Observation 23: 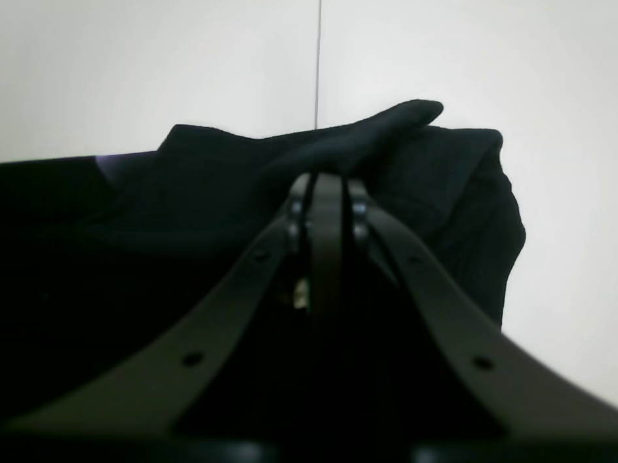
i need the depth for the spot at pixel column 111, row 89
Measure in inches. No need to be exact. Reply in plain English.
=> The camera sees the spot at pixel column 111, row 89 at a depth of 10 inches.
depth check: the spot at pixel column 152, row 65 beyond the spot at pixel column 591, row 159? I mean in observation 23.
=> Yep
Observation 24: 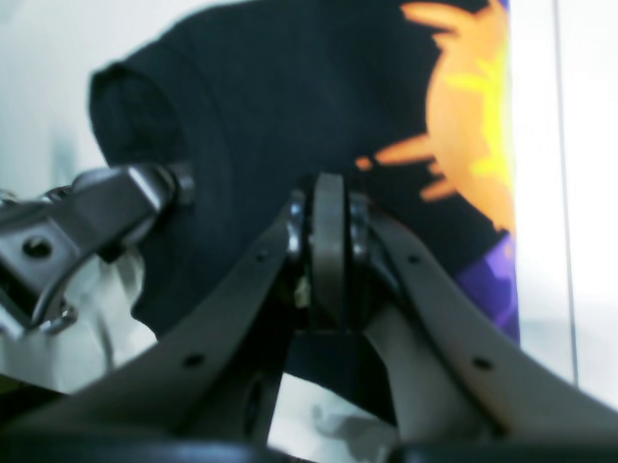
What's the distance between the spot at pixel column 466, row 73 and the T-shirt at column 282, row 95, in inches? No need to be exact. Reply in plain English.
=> Straight-line distance, the spot at pixel column 466, row 73 to the T-shirt at column 282, row 95: 4 inches.
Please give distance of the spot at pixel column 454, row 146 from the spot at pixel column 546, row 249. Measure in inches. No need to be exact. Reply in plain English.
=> The straight-line distance between the spot at pixel column 454, row 146 and the spot at pixel column 546, row 249 is 2 inches.
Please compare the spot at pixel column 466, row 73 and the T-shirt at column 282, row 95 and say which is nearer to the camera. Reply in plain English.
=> Out of the spot at pixel column 466, row 73 and the T-shirt at column 282, row 95, closest to the camera is the spot at pixel column 466, row 73.
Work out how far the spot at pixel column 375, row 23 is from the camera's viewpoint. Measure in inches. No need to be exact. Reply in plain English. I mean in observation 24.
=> The distance between the camera and the spot at pixel column 375, row 23 comes out to 7 inches.
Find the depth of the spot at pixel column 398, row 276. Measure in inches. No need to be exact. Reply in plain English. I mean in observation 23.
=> The camera depth at the spot at pixel column 398, row 276 is 3 inches.
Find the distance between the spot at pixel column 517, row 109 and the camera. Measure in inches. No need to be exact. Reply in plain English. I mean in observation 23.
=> Looking through the camera, the spot at pixel column 517, row 109 is about 8 inches away.
